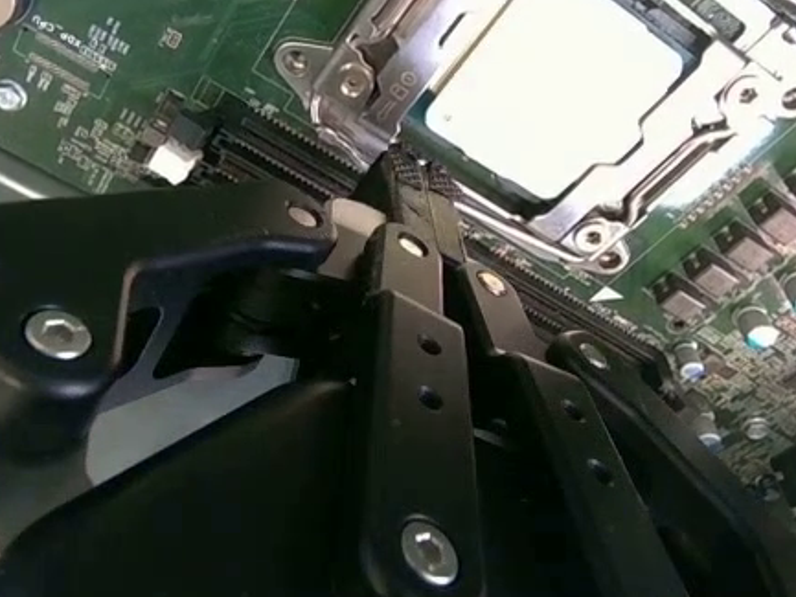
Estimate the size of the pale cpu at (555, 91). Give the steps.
Real span ≈ 4.3 cm
Edges: (495, 172), (619, 7)
Apparent span = √((619 - 495)² + (172 - 7)²) = 206 px
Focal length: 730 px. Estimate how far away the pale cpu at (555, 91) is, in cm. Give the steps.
Distance from the camera = focal length · real span / apparent span = 730 · 4.3 / 206 = 15.2 cm
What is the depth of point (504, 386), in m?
0.100
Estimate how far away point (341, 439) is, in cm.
8.0
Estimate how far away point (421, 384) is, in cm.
8.4
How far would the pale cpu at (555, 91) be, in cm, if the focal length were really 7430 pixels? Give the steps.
Distance from the camera = focal length · real span / apparent span = 7430 · 4.3 / 206 = 155.1 cm
